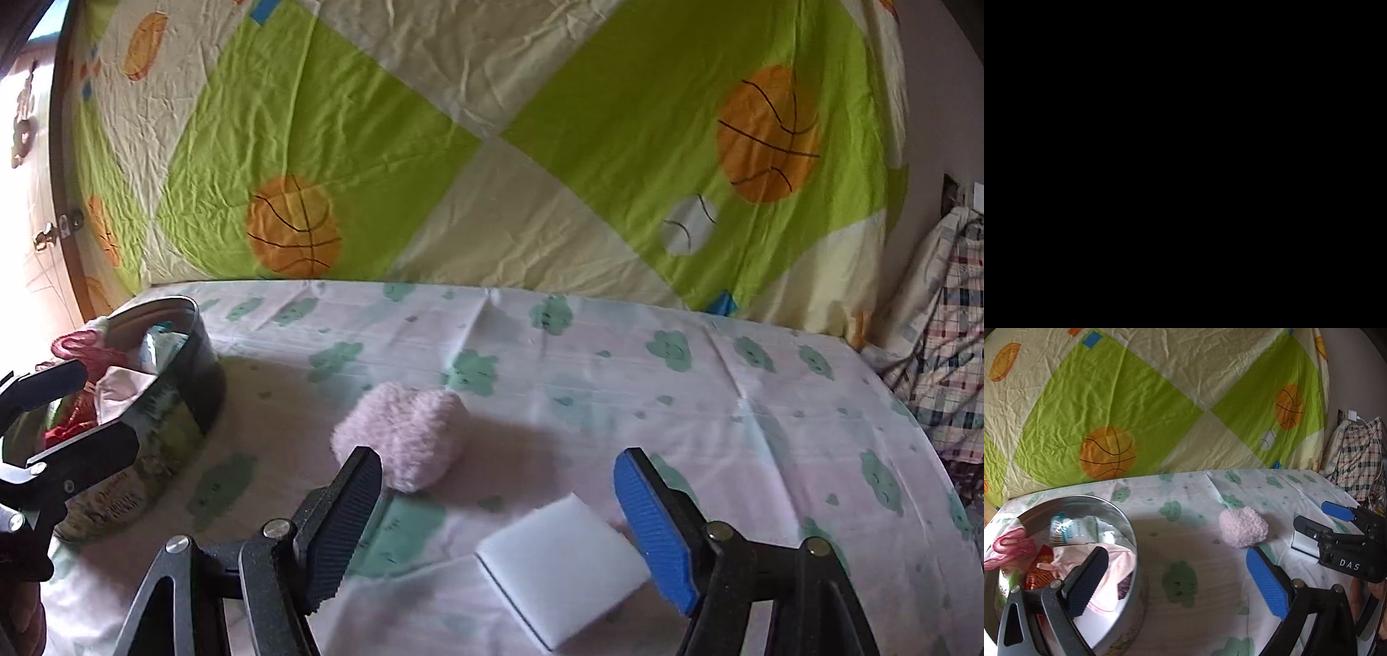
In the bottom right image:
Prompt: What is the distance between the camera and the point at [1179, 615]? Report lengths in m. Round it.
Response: 0.15 m

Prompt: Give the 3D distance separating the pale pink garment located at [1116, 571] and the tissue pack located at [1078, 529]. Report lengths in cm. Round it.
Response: 9 cm

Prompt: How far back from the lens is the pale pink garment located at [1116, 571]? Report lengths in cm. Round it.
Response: 14 cm

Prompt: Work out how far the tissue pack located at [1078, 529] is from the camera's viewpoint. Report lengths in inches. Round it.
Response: 7 in

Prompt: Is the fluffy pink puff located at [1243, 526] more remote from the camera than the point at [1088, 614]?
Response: yes

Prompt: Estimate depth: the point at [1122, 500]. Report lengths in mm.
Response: 348 mm

